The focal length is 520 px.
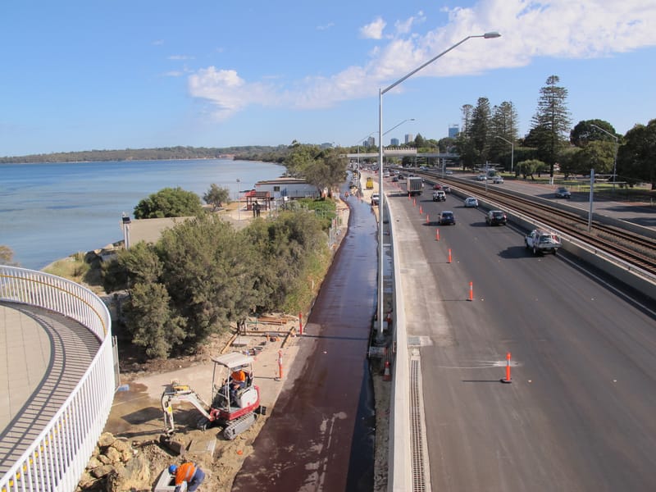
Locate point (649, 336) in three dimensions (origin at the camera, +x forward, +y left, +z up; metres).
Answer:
(16.73, -10.26, -2.90)

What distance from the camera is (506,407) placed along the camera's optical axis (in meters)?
12.5

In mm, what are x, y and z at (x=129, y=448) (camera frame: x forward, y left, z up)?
(12242, 4632, -4747)

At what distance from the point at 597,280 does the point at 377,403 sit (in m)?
13.5

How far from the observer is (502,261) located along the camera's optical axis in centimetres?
2839

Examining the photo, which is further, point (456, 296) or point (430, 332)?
point (456, 296)

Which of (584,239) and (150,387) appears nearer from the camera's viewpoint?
(150,387)

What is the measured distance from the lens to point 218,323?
1928cm

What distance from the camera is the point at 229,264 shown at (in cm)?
2033

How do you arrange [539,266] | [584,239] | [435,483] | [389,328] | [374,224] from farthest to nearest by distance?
[374,224] > [584,239] > [539,266] > [389,328] > [435,483]

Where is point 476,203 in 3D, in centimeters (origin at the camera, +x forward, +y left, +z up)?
(5275, -1500, 426)

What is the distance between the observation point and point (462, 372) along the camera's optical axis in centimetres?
1471

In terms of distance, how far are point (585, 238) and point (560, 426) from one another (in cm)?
2520

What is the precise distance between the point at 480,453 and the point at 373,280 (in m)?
21.9

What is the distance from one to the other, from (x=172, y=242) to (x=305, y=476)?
10.9m

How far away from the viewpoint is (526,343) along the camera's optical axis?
16.7m

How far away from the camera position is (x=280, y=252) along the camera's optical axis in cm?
2631

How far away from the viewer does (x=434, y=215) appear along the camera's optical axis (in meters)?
48.9

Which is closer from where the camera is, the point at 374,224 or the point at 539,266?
the point at 539,266

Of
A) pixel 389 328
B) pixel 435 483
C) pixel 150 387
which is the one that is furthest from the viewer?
pixel 389 328

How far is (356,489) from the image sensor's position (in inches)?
468

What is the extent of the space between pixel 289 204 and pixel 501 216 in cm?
1729

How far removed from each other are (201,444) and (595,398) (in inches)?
393
